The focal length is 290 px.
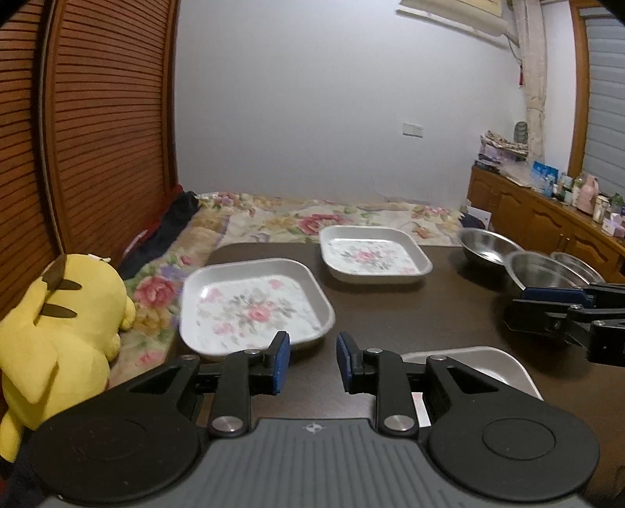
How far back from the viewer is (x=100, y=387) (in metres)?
0.405

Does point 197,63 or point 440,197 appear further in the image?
point 440,197

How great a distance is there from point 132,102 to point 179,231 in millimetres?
530

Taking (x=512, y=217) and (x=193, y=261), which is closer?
(x=193, y=261)

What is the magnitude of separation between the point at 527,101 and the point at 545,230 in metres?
1.138

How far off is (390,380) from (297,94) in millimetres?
2159

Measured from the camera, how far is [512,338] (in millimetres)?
282

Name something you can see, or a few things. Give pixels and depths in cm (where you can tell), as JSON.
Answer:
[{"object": "dark table", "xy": [391, 313], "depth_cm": 32.2}, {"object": "wooden sideboard", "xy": [547, 223], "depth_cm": 129.7}, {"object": "yellow plush toy", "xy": [59, 332]}, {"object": "floral bedspread", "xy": [332, 219]}]

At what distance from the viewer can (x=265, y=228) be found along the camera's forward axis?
117.6 cm

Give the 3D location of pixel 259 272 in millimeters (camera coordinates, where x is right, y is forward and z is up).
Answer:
(-71, 362, -2)

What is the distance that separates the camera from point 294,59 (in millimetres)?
1662

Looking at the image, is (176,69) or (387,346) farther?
(176,69)

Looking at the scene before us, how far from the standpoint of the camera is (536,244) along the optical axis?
55.63 inches

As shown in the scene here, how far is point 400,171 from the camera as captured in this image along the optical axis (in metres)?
2.142

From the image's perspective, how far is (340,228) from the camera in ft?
1.547

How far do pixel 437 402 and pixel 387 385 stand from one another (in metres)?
0.018

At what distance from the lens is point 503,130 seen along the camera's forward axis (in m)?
1.927

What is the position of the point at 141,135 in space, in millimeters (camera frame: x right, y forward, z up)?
(-647, 852, 504)
